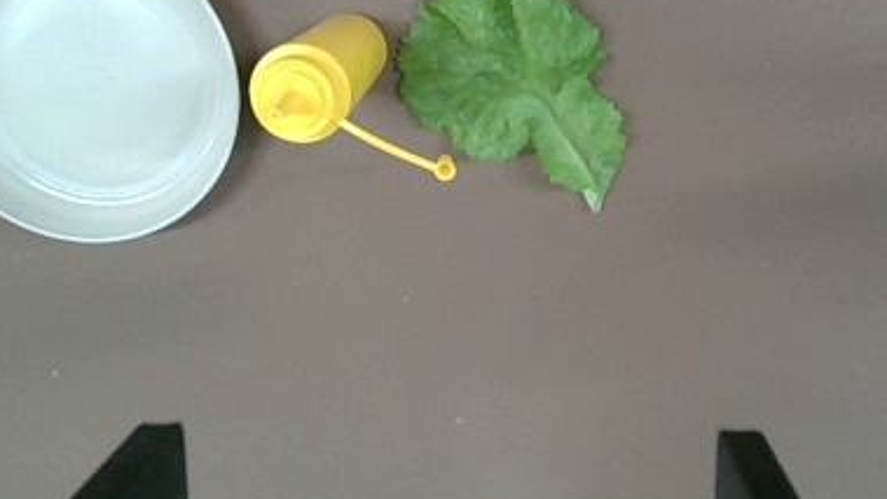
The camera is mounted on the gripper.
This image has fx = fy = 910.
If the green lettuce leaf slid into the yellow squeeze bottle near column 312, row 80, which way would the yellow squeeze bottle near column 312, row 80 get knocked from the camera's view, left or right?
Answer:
left
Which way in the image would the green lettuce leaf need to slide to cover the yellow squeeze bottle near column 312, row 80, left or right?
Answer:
left
